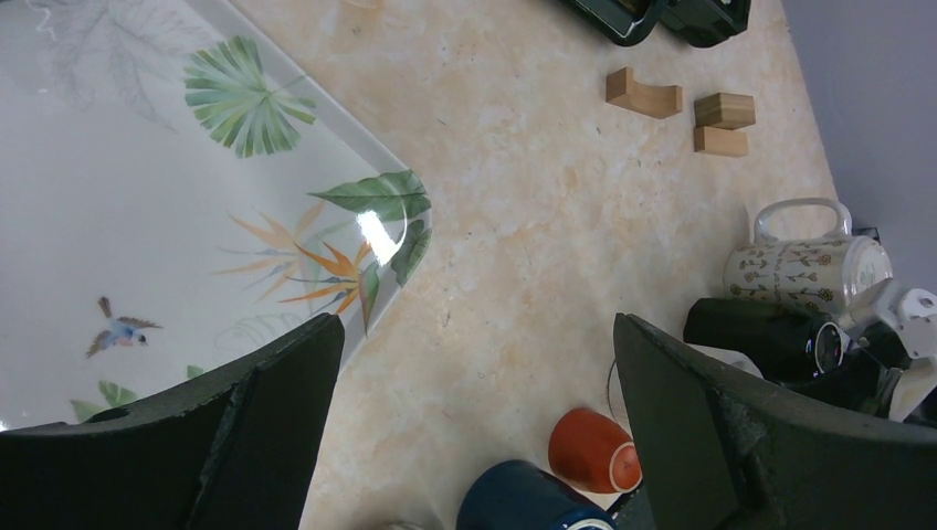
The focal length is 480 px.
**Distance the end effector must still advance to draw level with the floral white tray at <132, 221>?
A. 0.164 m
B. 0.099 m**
B. 0.099 m

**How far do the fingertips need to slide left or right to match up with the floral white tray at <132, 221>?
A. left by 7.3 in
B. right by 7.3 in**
A. left by 7.3 in

